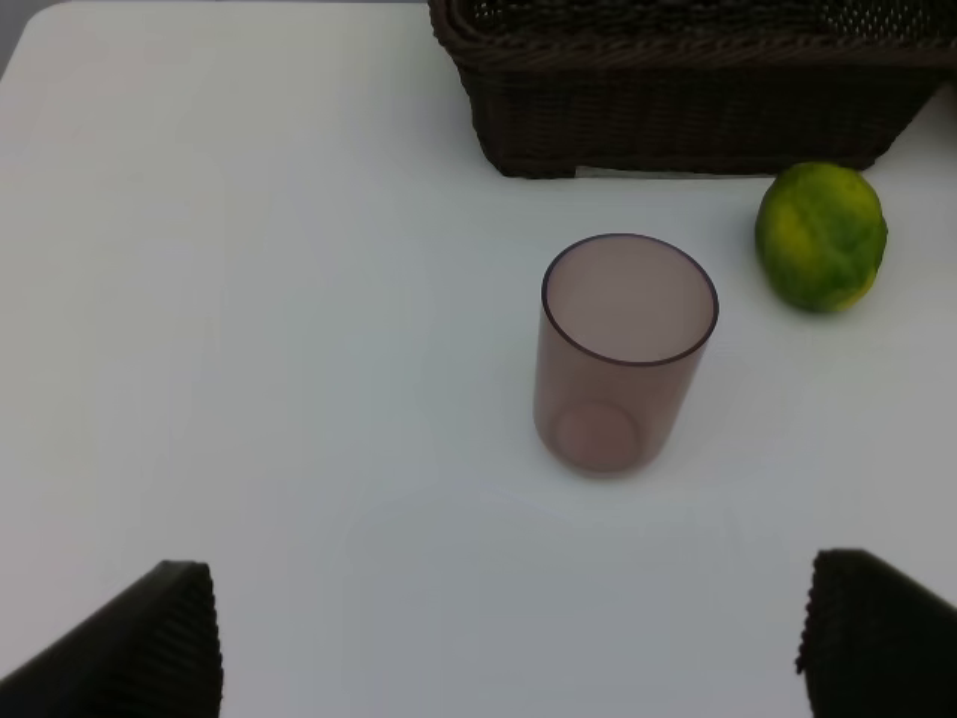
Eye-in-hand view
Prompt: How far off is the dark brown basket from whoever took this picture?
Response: 48.9 cm.

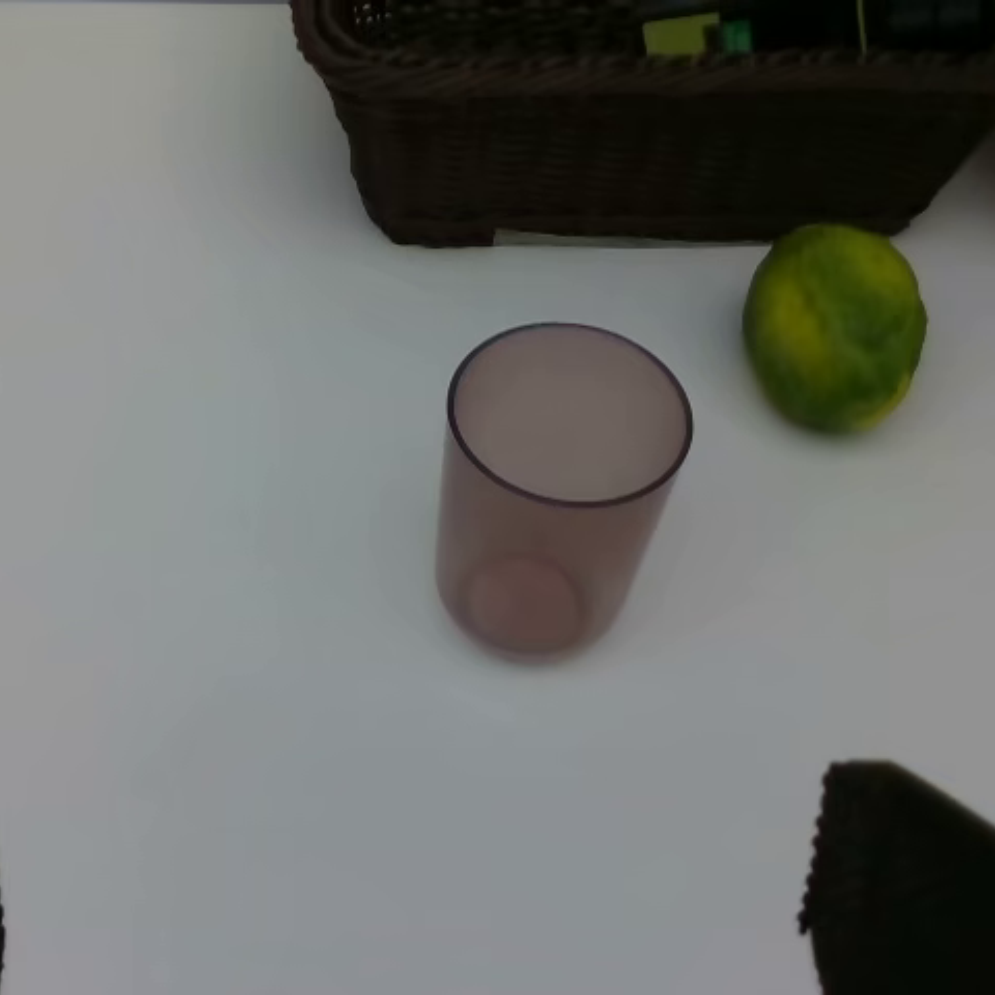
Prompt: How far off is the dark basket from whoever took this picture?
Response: 48.1 cm.

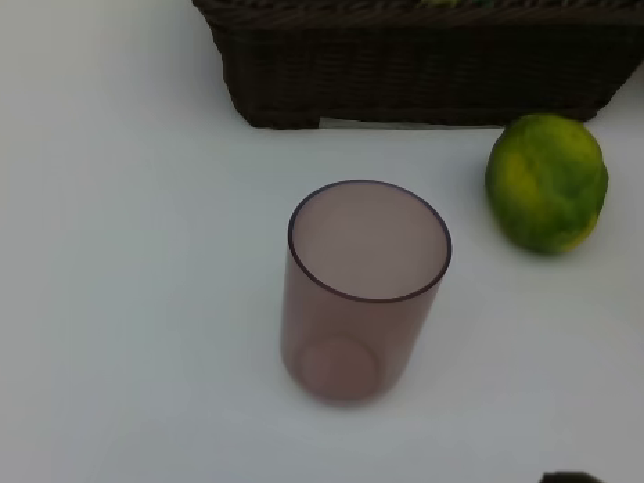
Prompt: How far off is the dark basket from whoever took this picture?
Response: 48.7 cm.

